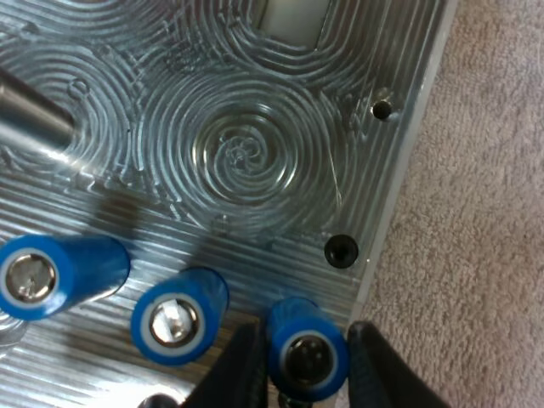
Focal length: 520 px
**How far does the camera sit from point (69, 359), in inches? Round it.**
6 in

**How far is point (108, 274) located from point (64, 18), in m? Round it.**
0.08 m

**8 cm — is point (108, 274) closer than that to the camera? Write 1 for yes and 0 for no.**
0

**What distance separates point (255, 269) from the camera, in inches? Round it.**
6 in

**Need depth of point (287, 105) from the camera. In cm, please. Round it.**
16 cm

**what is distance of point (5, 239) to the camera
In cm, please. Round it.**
15 cm

